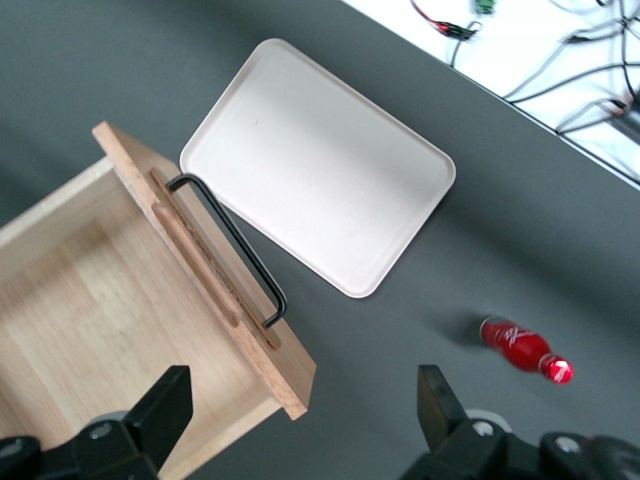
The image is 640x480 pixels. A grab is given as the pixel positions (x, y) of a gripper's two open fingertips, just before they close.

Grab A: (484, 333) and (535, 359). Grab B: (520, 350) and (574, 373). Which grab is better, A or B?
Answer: B

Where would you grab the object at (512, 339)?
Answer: [[526, 381], [562, 343]]

